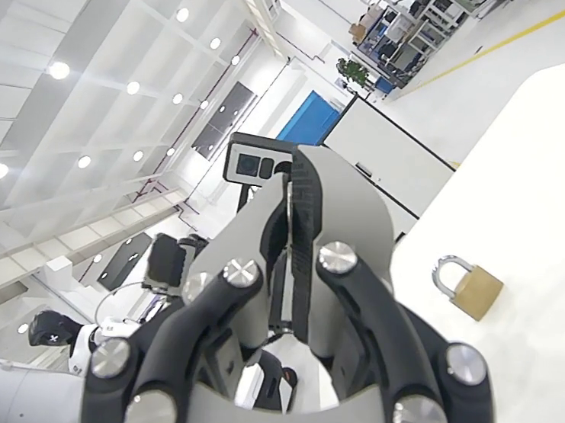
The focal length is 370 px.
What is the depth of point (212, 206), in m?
6.309
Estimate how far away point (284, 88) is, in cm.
639.2
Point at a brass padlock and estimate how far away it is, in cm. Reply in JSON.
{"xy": [476, 290], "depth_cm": 33.6}
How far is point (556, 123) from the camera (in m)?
0.416
